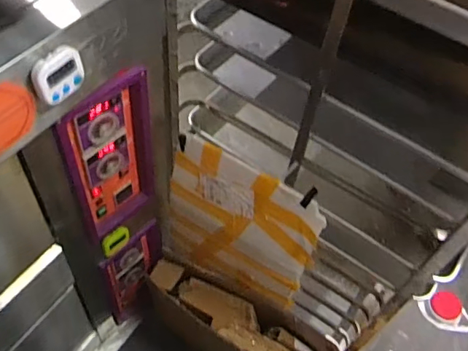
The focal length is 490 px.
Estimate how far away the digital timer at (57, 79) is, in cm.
59.6
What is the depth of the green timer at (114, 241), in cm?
108.6
